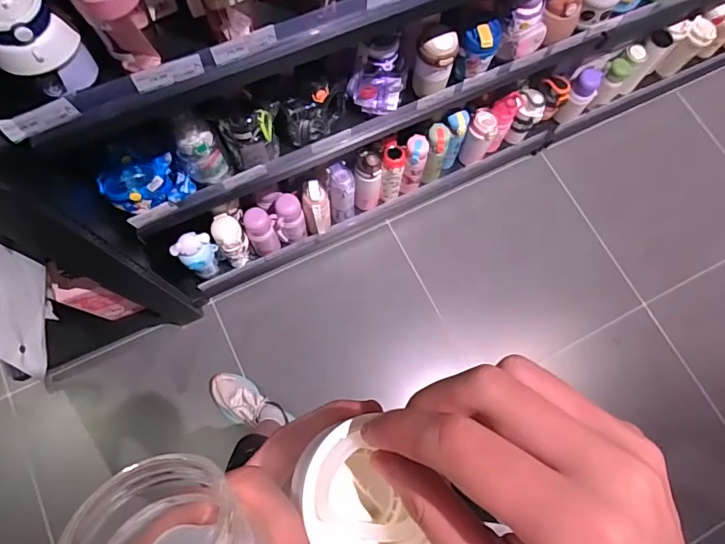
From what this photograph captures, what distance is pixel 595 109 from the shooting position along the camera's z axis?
4.845 ft

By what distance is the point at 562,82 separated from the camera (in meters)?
1.341

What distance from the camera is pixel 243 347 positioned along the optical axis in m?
1.417

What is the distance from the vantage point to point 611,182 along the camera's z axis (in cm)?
149.1

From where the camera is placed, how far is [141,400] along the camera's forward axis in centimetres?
129.8

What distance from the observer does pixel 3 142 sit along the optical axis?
62.4cm

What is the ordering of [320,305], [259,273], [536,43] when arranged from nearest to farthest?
[536,43], [259,273], [320,305]

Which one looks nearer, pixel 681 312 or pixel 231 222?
pixel 231 222

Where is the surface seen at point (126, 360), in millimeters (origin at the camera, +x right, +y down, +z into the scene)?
(-661, 247, 1307)

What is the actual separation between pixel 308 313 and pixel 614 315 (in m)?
0.950

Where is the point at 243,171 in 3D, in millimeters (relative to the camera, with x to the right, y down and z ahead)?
(-251, -211, 983)

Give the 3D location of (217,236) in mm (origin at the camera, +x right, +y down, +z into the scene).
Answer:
(-353, -86, 1136)

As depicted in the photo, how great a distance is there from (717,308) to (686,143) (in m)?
0.546

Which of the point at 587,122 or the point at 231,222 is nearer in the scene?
the point at 231,222

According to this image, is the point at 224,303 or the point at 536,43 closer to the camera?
the point at 536,43

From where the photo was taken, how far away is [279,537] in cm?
15.7

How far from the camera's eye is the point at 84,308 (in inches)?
42.74

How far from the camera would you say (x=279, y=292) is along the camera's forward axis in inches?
57.86

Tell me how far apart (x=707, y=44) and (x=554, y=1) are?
30.46 inches

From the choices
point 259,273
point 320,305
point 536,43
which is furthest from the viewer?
point 320,305

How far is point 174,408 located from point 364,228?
757mm

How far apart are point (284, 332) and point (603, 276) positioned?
102.0cm

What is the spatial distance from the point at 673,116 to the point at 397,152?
3.121 feet
